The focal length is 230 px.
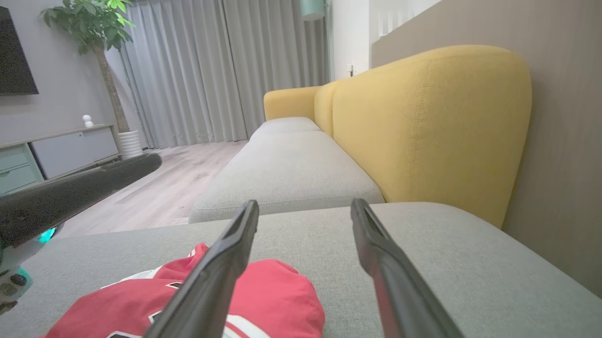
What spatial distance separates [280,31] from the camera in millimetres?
3274

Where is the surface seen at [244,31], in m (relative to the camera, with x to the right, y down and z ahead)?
(-0.805, -2.210, 3.237)

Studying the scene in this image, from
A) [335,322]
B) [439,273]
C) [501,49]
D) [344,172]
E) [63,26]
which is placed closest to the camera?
[335,322]

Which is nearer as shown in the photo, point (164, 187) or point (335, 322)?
point (335, 322)

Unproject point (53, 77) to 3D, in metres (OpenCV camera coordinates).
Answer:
(-2.556, -1.134, 2.240)

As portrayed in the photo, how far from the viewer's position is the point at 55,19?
2231 mm

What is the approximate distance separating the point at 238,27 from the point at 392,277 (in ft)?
13.090

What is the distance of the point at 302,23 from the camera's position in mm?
3260

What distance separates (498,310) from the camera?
23.2 cm

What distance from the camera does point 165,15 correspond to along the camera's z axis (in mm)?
3068

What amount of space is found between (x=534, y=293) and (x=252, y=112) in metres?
3.793

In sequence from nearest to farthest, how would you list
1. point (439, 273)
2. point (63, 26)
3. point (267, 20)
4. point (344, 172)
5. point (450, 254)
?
point (439, 273) < point (450, 254) < point (344, 172) < point (63, 26) < point (267, 20)

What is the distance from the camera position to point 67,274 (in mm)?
330

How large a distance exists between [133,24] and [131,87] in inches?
32.48

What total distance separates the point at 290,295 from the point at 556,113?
0.674m

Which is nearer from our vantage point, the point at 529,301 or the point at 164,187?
the point at 529,301

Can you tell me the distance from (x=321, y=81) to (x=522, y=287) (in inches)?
147.38

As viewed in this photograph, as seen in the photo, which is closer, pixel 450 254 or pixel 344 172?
pixel 450 254

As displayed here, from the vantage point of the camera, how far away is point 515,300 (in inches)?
9.51

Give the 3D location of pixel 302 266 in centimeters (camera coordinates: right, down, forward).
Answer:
(0.1, 10.6, 30.8)

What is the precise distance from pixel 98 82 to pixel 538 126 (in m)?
4.046

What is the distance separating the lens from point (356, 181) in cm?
68.0

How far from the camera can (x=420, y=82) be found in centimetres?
52.3
